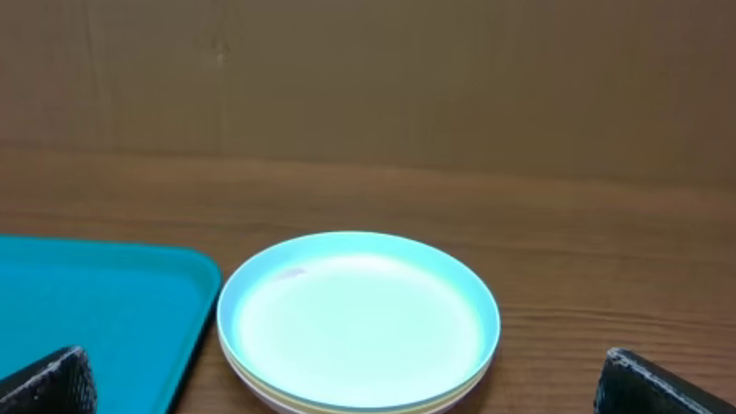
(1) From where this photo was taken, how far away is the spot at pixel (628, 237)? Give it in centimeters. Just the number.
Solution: 51.5
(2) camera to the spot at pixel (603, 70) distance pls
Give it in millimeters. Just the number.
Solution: 586
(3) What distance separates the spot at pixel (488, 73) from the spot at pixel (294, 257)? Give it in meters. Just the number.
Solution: 0.322
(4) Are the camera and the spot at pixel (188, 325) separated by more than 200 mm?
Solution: yes
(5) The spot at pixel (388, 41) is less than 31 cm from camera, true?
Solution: no
